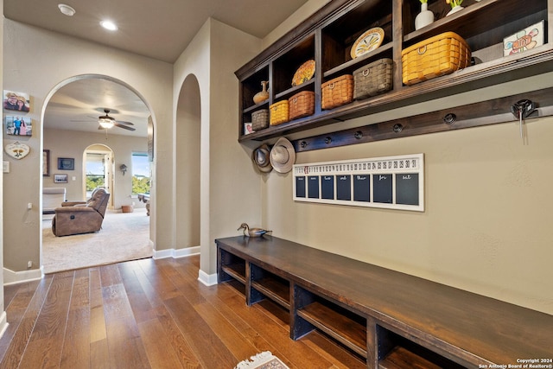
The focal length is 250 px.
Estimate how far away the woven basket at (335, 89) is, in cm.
177.1
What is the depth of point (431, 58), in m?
1.29
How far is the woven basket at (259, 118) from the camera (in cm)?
254.1
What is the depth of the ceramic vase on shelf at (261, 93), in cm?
264.5
